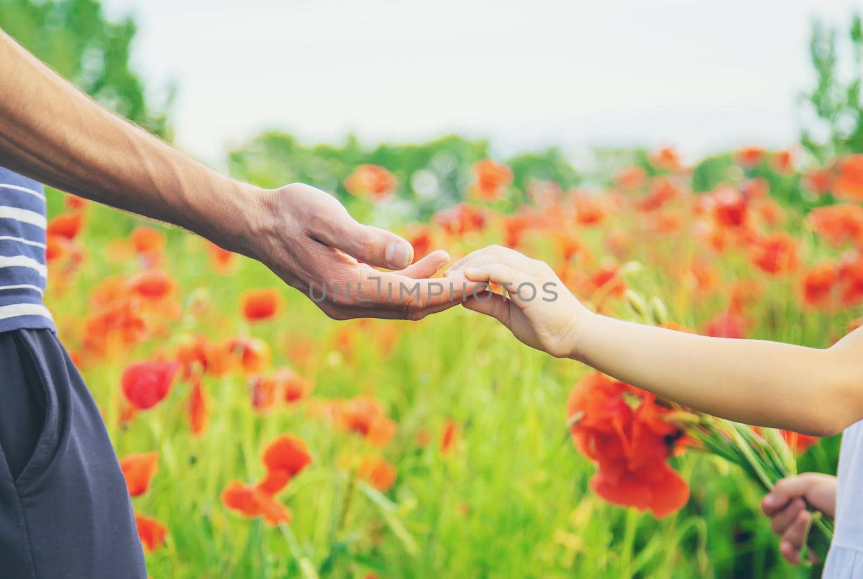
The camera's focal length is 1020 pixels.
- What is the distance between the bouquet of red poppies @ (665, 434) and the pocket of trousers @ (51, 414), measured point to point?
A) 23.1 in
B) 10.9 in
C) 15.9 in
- A
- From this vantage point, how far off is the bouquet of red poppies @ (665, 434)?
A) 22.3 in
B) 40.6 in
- B
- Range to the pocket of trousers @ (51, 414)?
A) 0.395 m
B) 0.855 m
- B
